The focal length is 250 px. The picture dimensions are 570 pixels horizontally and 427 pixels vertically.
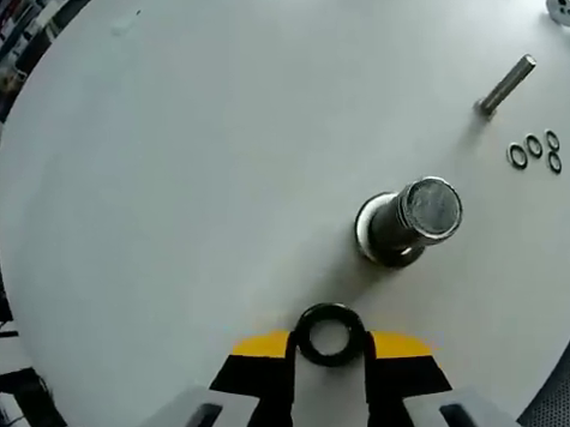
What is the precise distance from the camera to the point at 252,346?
0.292ft

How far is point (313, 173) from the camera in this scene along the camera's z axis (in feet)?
0.450

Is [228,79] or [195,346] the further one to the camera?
[228,79]

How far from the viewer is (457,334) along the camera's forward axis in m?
0.106

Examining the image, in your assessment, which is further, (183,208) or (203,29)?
(203,29)

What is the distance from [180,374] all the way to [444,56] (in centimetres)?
29.1

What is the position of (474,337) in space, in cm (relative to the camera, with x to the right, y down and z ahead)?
(10.7, 7.3, 10.3)

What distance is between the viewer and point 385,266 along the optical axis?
11.3cm

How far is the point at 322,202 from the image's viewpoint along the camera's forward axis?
0.438 ft

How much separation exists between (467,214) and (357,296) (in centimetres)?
7.9

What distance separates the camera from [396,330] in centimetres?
11.5

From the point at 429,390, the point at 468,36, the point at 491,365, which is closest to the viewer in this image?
the point at 429,390

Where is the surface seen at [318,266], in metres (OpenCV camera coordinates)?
(0.017, 0.027, 0.128)

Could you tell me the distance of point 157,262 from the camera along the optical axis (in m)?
0.146

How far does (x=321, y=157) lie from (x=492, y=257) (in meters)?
0.118

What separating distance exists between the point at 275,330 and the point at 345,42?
195mm

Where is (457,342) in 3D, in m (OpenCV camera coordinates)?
(0.095, 0.074, 0.105)

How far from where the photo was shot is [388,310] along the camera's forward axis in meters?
0.117

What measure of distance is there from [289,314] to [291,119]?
0.364 ft

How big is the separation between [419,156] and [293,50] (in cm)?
11.5

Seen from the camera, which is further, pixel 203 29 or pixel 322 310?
pixel 203 29

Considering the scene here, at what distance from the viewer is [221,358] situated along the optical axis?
12.9cm

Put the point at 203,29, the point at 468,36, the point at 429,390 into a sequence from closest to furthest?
1. the point at 429,390
2. the point at 468,36
3. the point at 203,29
